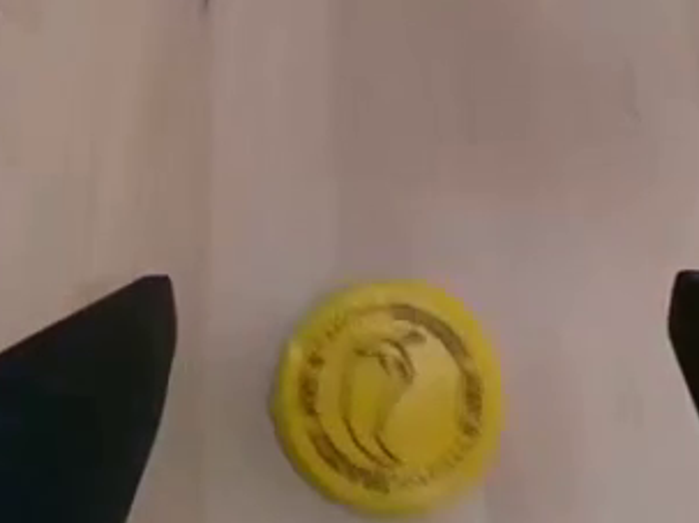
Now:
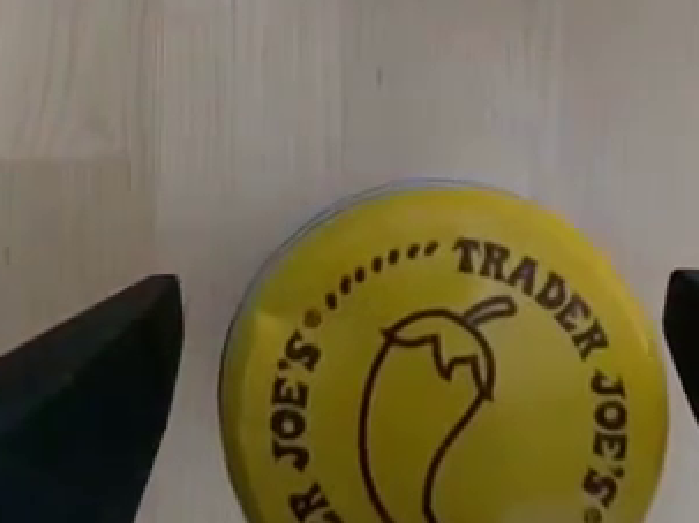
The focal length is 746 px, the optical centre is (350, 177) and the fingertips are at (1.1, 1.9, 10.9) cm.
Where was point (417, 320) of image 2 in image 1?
[373, 344]
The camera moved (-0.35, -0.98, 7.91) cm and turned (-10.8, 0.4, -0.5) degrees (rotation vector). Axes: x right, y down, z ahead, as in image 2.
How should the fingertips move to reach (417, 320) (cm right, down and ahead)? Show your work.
Match in image 1: (373, 344)
Lens distortion: small
Without the rotation = (373, 344) rotated by (10.8, -0.4, 0.5) degrees = (366, 201)
Disparity in y = 201 - 320 = -119 px
Pixels from centre = 201 - 177 = 24 px
Depth = (focal length * move down - pixels from centre * move ahead) / disparity = (746 * (-0.98) - 24 * 7.91) / (-119) = (-731.08 - 189.84) / (-119) = -920.92 / (-119) = 7.7 cm
Right of the camera = (x - centre x) * depth / focal length = (417 - 350) * 7.7 / 746 = 0.7 cm
Down from the camera = (y - centre y) * depth / focal length = (320 - 177) * 7.7 / 746 = 1.5 cm
From the fingertips = (right, down, depth) - fingertips = (0.7, 1.5, 7.7) - (1.1, 1.9, 10.9) = (-0.4, -0.4, -3.2) cm
Between the fingers? maybe
